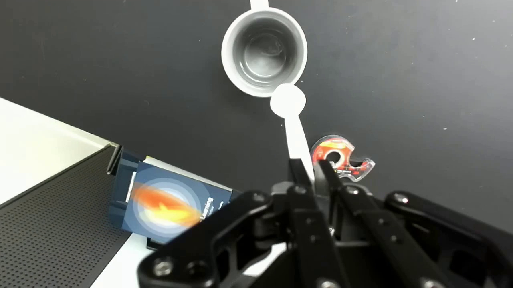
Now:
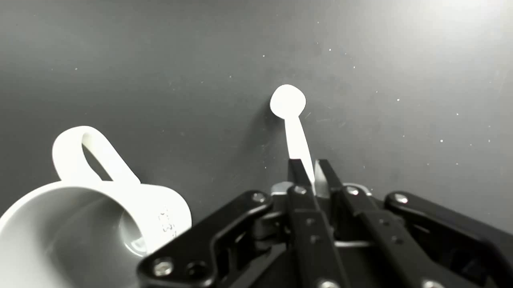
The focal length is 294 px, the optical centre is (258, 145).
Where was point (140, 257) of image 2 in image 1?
[255, 75]
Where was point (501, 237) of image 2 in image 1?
on the gripper
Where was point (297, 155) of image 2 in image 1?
moved
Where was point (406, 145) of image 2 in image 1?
[447, 37]
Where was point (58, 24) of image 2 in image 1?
out of view
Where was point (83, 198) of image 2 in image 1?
[250, 23]
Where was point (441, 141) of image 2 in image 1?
[473, 39]
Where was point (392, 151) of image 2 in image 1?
[436, 39]
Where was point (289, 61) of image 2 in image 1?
out of view
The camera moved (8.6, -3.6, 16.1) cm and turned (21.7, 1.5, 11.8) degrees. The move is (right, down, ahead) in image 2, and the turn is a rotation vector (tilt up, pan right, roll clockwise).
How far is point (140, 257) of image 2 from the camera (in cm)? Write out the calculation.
Same point in image 1: (255, 75)
Lens distortion: small
Corrected for the turn = (255, 75) rotated by (-21.7, -1.5, -11.8) degrees = (245, 190)
Disparity in x = 245 - 140 = 105 px
Pixels from centre = 245 - 258 = -13 px
Depth = (focal length · move right - pixels from centre · move ahead) / disparity = (294 · 8.6 - (-13) · 16.1) / 105 = (2528.4 - (-209.3)) / 105 = 2737.7 / 105 = 26.1 cm
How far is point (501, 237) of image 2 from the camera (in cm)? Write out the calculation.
Same point in image 1: it moves with the camera, so can't triangulate
Estimated depth ≈ 9.7 cm
